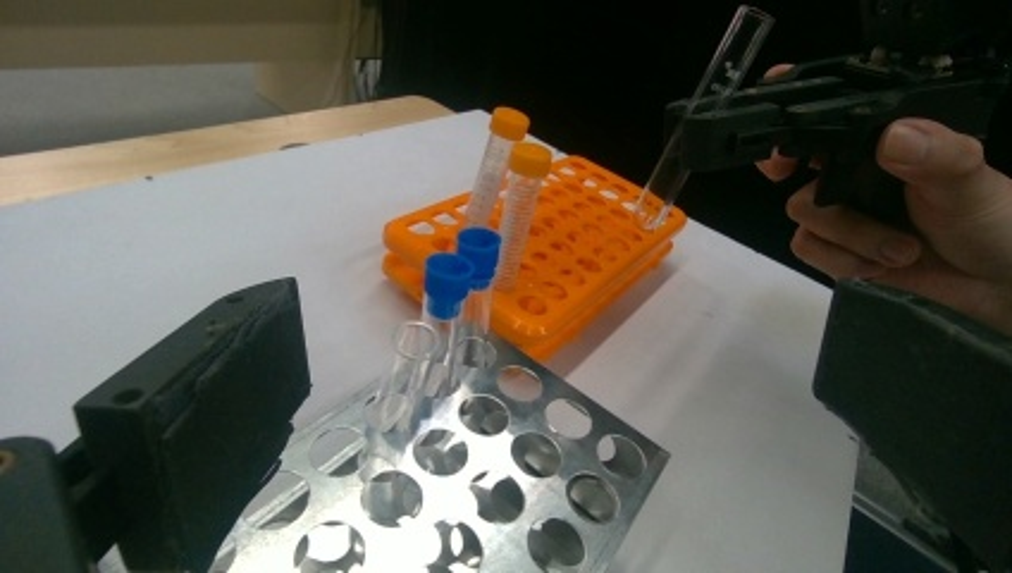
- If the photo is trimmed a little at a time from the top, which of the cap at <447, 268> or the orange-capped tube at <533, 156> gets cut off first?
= the orange-capped tube
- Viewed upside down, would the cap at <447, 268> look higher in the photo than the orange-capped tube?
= yes
